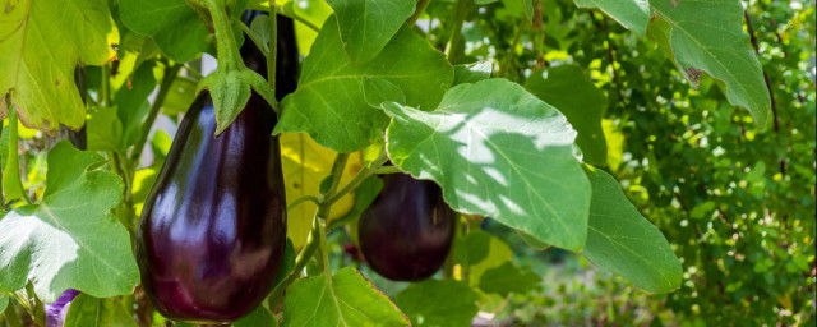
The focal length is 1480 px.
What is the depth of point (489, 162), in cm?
84.5
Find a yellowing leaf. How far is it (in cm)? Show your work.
Position in the image: (309, 180)
Edge pixels: (303, 244), (310, 138)
Size in the image = sqrt((310 - 303)**2 + (244 - 138)**2) = 106 px
True size ~ 9.4 cm
Depth = focal length * true size / size in the image = 1480 * 9.4 / 106 = 131.2 cm
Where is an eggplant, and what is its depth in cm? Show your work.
Position in the image: (406, 229)
Edge pixels: (397, 280), (415, 179)
Size in the image = sqrt((415 - 397)**2 + (280 - 179)**2) = 103 px
True size ~ 8.9 cm
Depth = focal length * true size / size in the image = 1480 * 8.9 / 103 = 127.9 cm
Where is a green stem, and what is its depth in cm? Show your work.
Position in the image: (313, 234)
Edge pixels: (272, 309), (347, 153)
Size in the image = sqrt((347 - 272)**2 + (309 - 153)**2) = 173 px
True size ~ 13.2 cm
Depth = focal length * true size / size in the image = 1480 * 13.2 / 173 = 112.9 cm
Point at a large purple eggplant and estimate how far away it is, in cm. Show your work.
Position in the image: (218, 210)
Edge pixels: (188, 319), (280, 21)
Size in the image = sqrt((280 - 188)**2 + (319 - 21)**2) = 312 px
True size ~ 20.6 cm
Depth = focal length * true size / size in the image = 1480 * 20.6 / 312 = 97.7 cm
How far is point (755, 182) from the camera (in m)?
1.48
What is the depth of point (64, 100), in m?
1.10
